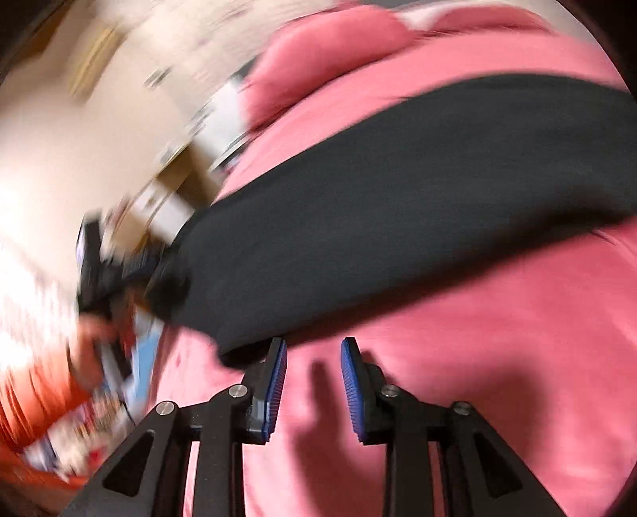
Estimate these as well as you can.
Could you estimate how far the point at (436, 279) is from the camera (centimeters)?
about 10.6cm

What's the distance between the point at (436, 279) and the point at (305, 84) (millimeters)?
about 1001mm

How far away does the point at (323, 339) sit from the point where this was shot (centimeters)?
about 12.9cm

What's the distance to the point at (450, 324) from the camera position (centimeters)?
about 9.0cm

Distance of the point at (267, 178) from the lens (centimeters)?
about 29.0cm

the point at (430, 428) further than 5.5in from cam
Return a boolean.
false

